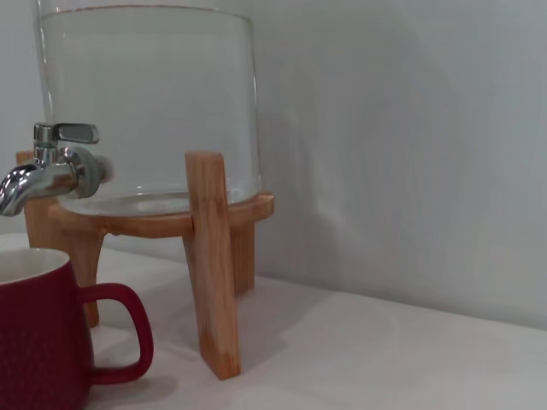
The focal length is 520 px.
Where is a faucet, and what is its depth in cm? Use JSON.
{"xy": [47, 166], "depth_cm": 32.1}
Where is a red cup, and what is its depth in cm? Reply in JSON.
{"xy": [38, 330], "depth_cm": 27.0}
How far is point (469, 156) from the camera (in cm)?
40.9
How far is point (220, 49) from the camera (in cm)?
34.6
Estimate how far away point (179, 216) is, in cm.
33.4
